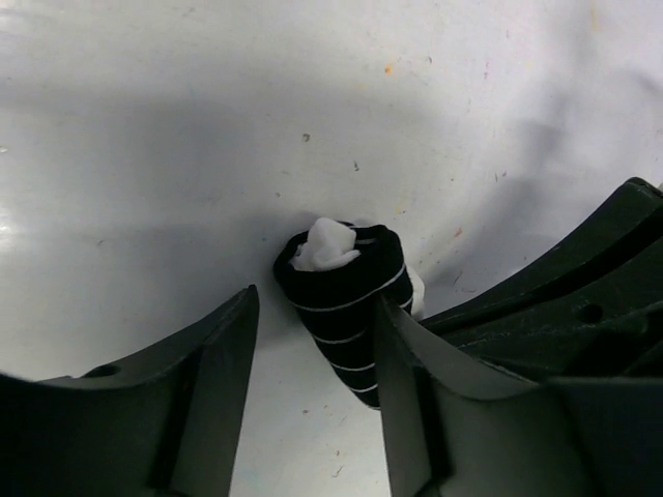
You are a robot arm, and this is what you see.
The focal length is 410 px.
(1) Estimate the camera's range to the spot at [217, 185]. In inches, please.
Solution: The camera is 5.3 in from the spot at [217, 185].
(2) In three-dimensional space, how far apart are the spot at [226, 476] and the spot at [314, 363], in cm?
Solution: About 8.2 cm, straight-line.
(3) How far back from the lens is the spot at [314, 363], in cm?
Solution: Around 18.6 cm.
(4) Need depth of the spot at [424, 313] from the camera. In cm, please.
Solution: I'd say 21.7 cm.
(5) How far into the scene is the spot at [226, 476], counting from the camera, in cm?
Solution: It's roughly 10.7 cm from the lens.
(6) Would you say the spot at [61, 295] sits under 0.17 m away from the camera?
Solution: Yes
